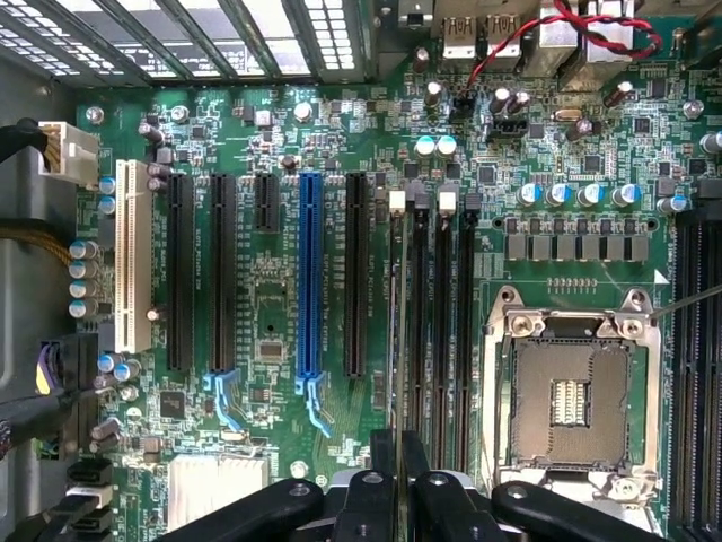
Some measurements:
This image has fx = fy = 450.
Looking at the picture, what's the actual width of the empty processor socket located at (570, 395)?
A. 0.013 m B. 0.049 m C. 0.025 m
B.
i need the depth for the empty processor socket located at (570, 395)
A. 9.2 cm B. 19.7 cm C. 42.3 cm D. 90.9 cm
B.
